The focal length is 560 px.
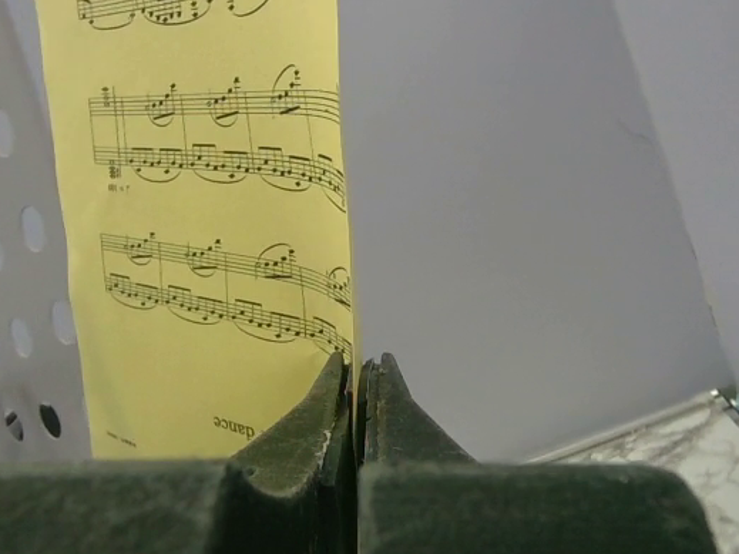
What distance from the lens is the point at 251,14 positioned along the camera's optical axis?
0.169 meters

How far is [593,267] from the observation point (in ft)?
2.395

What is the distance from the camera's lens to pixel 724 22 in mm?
459

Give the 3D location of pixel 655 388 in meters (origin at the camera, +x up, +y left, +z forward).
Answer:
(-0.162, -0.419, 0.792)

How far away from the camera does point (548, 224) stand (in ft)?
2.336

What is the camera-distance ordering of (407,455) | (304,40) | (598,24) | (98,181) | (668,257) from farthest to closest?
(668,257)
(598,24)
(98,181)
(304,40)
(407,455)

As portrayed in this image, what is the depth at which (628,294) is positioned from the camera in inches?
29.20

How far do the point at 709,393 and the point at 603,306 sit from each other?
0.728 feet

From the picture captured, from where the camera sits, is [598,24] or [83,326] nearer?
[83,326]

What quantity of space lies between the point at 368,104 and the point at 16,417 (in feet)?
1.621

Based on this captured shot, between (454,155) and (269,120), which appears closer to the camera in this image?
(269,120)

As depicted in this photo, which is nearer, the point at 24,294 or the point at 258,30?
the point at 258,30

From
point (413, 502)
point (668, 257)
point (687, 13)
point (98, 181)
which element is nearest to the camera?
point (413, 502)

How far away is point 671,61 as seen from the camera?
0.570m

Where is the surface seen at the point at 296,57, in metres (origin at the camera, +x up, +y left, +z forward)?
(0.063, 0.021, 0.164)

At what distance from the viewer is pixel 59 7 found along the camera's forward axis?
21.0cm

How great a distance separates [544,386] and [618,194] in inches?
11.41

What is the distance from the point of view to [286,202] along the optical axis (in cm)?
17.4

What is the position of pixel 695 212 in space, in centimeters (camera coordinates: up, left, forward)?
(7.8, -39.9, 66.5)

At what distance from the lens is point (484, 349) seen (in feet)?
2.555

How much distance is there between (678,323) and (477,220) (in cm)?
32.5

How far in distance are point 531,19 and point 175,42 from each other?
21.95 inches
